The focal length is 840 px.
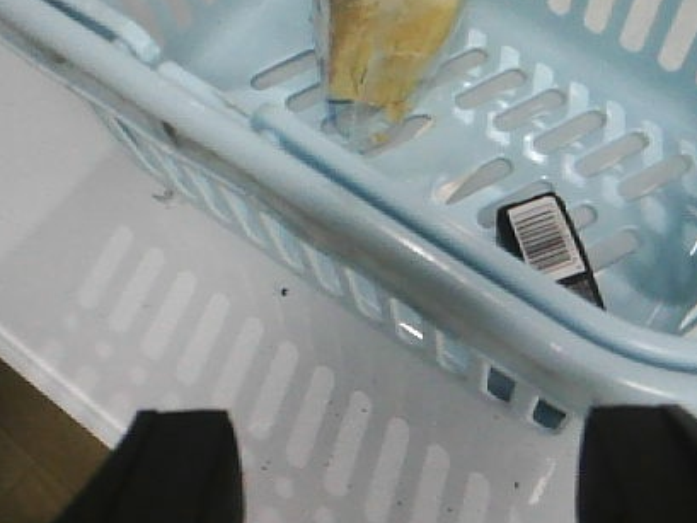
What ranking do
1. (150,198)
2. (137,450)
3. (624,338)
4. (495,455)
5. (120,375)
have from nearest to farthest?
(137,450) < (624,338) < (495,455) < (120,375) < (150,198)

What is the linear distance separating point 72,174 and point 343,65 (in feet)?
0.464

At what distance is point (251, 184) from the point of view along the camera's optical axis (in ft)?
0.614

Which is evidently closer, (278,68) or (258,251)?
(258,251)

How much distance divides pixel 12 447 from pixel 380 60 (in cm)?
99.2

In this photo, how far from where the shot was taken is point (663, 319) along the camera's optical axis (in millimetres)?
343

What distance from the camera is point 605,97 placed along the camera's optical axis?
1.283 feet

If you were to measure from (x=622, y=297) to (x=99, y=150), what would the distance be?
0.250 m

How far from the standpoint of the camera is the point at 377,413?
346 mm

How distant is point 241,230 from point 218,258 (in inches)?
0.86

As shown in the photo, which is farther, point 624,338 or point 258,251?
point 258,251

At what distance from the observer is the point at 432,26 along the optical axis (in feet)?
1.131

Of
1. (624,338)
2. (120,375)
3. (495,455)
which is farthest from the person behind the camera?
(120,375)

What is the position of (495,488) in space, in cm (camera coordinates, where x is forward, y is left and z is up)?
(33.0, -5.8, -8.9)

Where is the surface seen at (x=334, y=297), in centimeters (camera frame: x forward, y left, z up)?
(35.4, 0.6, -1.5)

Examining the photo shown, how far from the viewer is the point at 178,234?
15.20 inches

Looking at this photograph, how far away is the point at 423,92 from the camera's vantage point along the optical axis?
0.401 metres

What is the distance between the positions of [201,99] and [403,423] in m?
0.192

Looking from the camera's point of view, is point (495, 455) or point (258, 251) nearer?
point (495, 455)

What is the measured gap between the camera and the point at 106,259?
38.4 centimetres

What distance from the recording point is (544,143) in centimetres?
38.3

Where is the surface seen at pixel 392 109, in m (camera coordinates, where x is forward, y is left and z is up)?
(0.386, -0.021, 0.070)

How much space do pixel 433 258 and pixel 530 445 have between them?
0.627 ft
